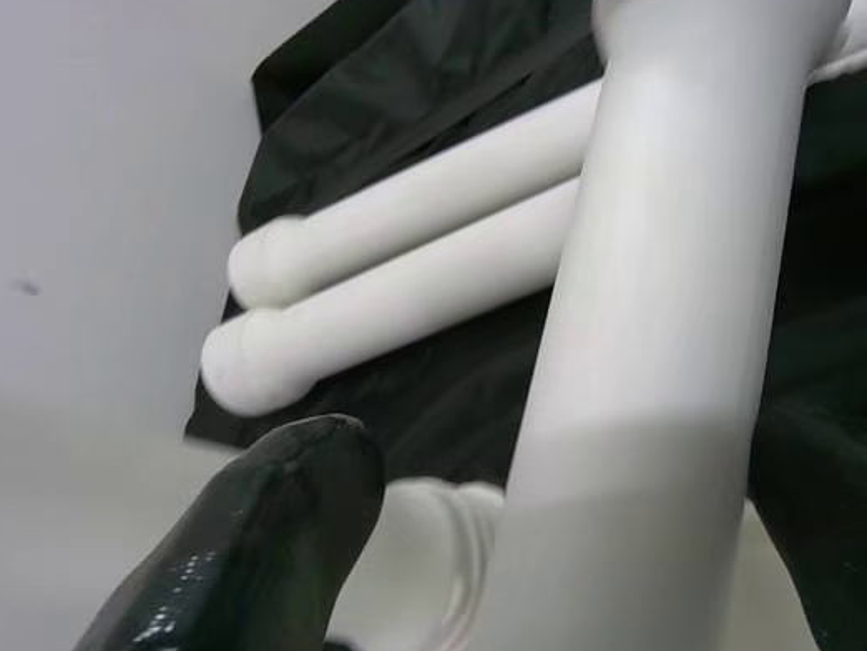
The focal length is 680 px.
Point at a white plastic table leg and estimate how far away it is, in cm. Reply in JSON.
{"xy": [597, 631], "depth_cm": 7.9}
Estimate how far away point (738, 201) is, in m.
0.097
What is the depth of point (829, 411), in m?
0.088
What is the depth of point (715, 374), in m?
0.089
